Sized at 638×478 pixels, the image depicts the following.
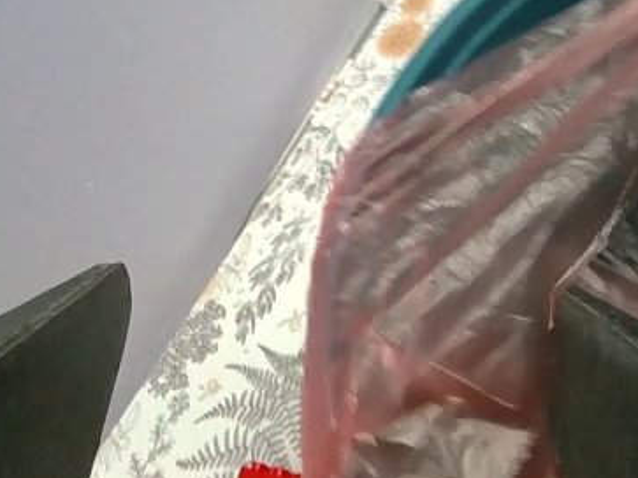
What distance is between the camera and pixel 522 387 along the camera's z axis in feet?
0.430

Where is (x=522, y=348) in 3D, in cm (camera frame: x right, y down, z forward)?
(3.9, 2.1, 13.3)

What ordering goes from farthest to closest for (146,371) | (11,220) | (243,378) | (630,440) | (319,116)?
1. (319,116)
2. (146,371)
3. (243,378)
4. (11,220)
5. (630,440)

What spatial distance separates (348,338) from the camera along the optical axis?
0.142 metres

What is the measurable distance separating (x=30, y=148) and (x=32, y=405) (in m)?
0.353

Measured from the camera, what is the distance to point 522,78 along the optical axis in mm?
158

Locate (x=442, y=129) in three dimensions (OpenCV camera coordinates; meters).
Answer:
(0.029, -0.026, 0.159)

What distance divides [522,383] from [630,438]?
0.036 meters

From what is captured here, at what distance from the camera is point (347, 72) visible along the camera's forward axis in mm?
580

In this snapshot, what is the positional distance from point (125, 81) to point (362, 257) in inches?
13.80

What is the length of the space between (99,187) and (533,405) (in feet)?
1.270

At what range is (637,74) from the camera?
0.149m

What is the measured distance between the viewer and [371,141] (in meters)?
0.172

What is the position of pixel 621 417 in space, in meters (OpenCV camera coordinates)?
(0.043, 0.025, 0.098)

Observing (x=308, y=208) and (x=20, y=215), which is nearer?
(x=20, y=215)

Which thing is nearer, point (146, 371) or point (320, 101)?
point (146, 371)

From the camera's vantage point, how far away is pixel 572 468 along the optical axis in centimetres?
11.8

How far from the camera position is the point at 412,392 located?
0.134 meters

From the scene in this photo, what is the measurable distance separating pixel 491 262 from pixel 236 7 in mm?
416

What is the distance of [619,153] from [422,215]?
1.76 inches

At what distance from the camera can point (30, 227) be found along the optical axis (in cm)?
43.6

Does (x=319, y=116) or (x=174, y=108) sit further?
(x=319, y=116)

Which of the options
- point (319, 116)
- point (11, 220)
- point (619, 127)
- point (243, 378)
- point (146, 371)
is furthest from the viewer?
point (319, 116)
